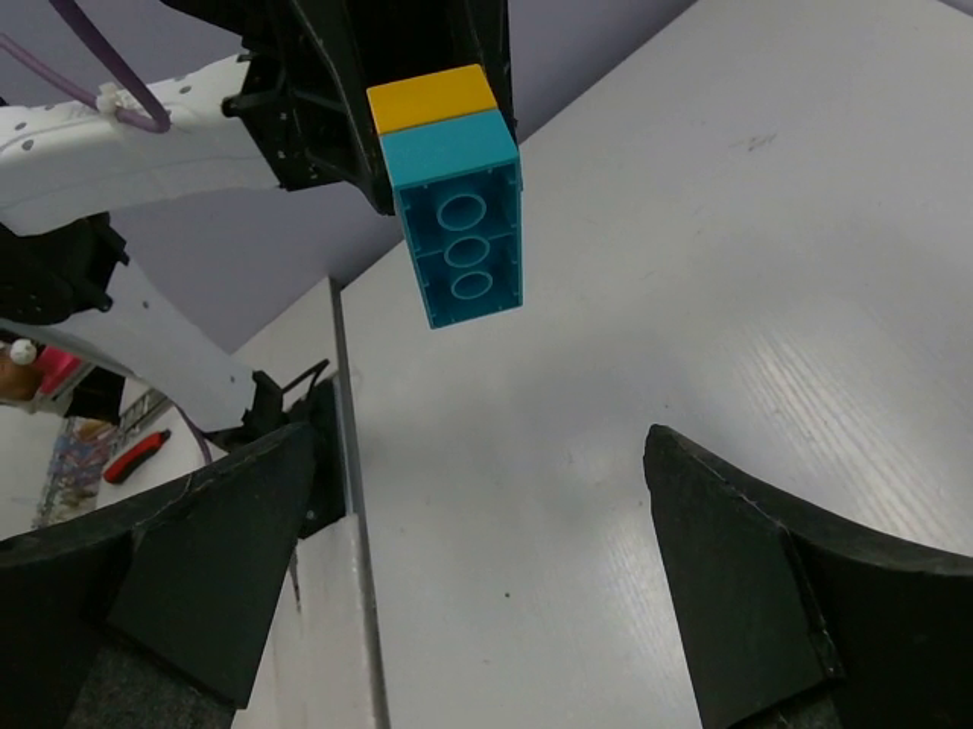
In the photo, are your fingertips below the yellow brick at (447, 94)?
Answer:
yes
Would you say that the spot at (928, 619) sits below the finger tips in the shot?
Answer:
yes
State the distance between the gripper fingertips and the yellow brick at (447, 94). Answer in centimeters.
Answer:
about 8.7 cm
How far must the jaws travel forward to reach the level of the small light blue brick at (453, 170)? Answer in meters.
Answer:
about 0.040 m
